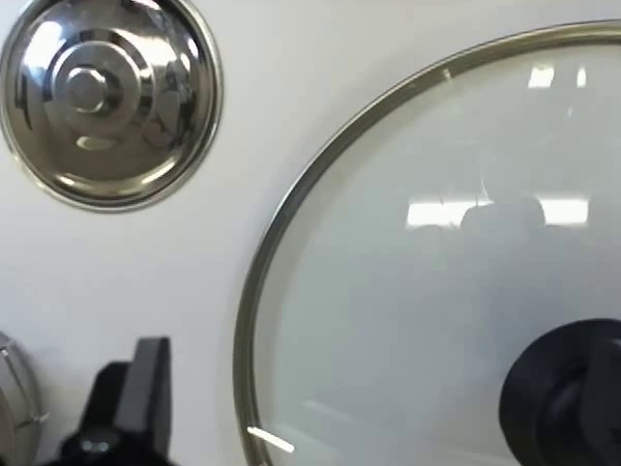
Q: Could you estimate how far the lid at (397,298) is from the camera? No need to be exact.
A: around 0.29 metres
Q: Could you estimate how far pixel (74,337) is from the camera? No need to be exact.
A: around 0.31 metres
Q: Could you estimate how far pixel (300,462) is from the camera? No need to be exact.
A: around 0.30 metres
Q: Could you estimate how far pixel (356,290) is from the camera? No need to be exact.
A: around 0.29 metres
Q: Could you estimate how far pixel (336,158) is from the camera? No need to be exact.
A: around 0.29 metres
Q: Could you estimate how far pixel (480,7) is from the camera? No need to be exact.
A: around 0.28 metres
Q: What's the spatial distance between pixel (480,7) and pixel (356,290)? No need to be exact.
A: around 0.11 metres
